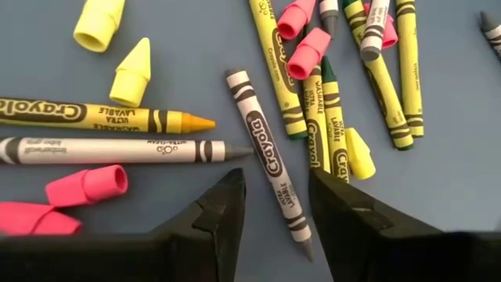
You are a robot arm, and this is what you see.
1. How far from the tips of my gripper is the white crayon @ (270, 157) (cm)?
Around 1.2 centimeters.
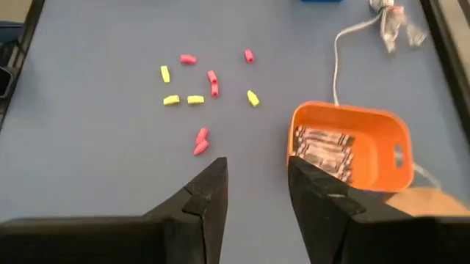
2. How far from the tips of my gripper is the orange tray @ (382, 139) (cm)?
Around 30.6 centimeters.
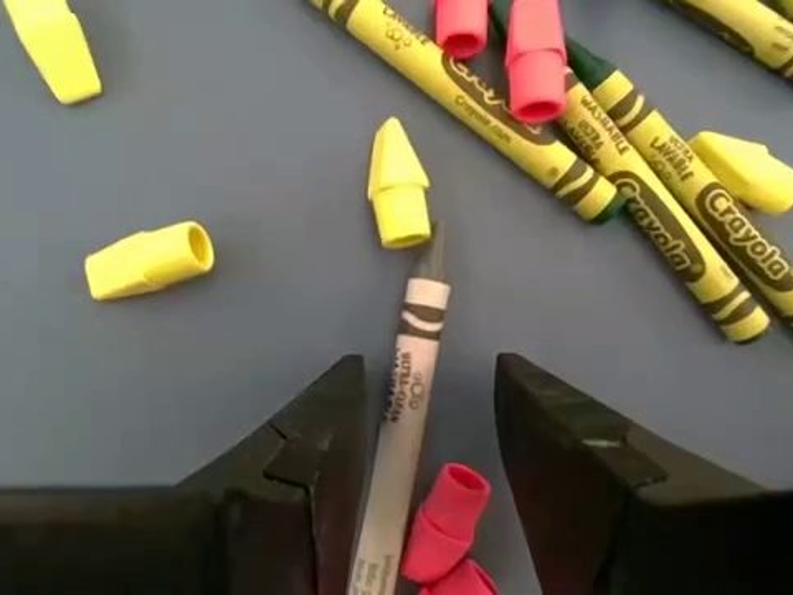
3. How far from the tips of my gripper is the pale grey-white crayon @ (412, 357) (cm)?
Around 0.9 centimeters.
